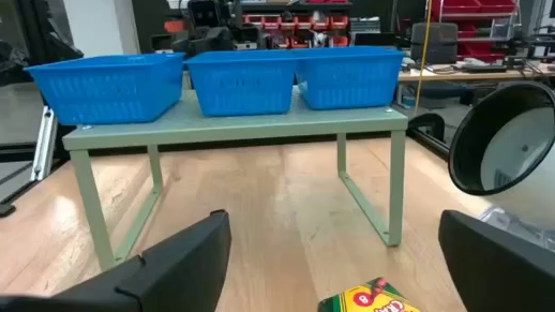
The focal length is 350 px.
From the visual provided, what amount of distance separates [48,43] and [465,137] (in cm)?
70.7

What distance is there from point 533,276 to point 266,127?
11.12 inches

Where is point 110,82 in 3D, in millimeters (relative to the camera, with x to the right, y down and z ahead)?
(-157, -70, 337)

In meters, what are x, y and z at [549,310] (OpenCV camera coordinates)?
(0.051, 0.029, 0.061)

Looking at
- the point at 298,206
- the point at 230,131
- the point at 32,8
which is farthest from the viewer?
the point at 32,8

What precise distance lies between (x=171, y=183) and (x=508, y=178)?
1.628ft

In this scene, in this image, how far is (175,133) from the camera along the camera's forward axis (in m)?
0.327

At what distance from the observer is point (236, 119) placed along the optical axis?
36.5 cm

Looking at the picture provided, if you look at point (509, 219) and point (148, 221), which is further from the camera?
point (148, 221)

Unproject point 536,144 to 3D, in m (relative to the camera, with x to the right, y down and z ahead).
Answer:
(0.276, -0.013, 0.348)

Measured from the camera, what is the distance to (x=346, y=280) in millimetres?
357

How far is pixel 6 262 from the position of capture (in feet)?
1.336

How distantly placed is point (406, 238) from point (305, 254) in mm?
128

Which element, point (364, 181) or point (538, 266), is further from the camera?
point (364, 181)

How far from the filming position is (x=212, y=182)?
59.3cm

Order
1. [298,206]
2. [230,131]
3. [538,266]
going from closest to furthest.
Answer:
[538,266] → [230,131] → [298,206]

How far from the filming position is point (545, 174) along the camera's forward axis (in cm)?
25.2

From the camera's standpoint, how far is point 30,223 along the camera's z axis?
48.7cm

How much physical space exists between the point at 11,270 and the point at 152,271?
0.435 metres

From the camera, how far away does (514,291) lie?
6.9cm

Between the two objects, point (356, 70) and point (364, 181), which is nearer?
point (356, 70)

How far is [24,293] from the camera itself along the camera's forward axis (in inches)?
14.19

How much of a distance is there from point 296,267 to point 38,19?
62.7cm
